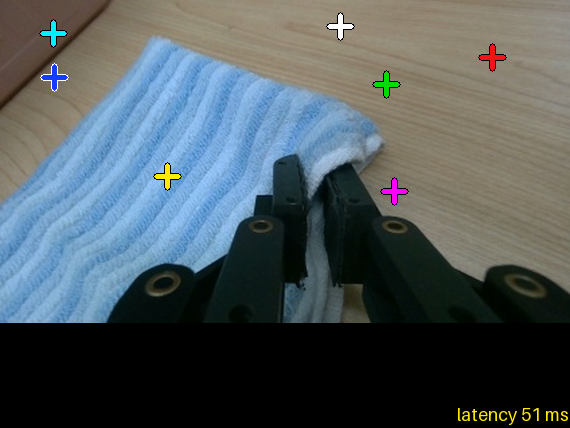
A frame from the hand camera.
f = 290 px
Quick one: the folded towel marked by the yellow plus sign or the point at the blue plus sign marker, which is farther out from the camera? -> The point at the blue plus sign marker.
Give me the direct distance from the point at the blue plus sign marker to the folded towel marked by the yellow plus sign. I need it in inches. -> ~5.4 inches.
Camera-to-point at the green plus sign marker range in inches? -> ~5.4 inches.
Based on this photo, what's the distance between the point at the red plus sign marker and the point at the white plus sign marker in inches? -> ~3.0 inches.
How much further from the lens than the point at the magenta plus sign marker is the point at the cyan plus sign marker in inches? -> ~3.2 inches.
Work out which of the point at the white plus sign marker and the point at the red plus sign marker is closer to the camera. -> The point at the red plus sign marker.
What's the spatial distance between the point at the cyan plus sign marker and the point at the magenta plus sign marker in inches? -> ~9.1 inches.
